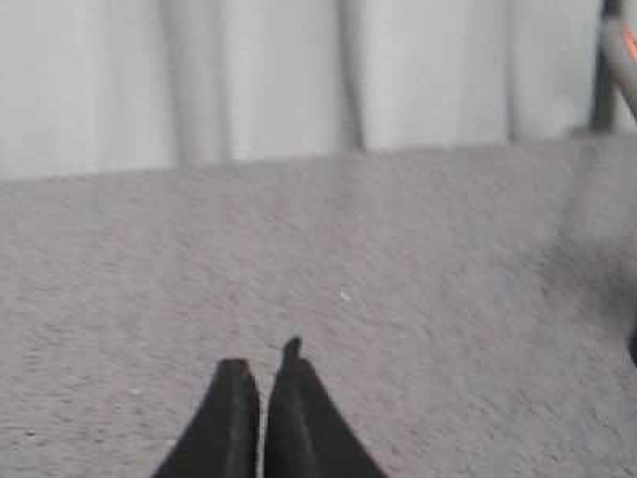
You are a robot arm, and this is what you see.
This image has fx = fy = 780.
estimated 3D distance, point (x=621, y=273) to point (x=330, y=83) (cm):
26.0
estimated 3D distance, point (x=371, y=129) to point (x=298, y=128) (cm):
6.6
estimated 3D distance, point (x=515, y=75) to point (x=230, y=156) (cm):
26.5
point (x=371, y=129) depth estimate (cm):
65.6
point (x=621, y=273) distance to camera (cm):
50.1
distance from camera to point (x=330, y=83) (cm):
62.7
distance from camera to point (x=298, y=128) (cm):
62.9
